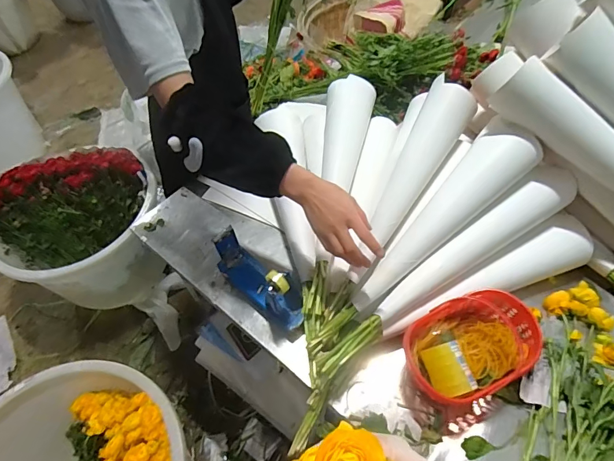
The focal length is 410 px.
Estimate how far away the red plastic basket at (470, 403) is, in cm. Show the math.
Opposite edges: (404, 402), (532, 313)
Actual size ≈ 24.4 cm
Apparent size = sqrt((532 - 404)^2 + (402 - 313)^2) = 156 px
Depth = focal length * actual size / apparent size = 410 * 24.4 / 156 = 64.1 cm
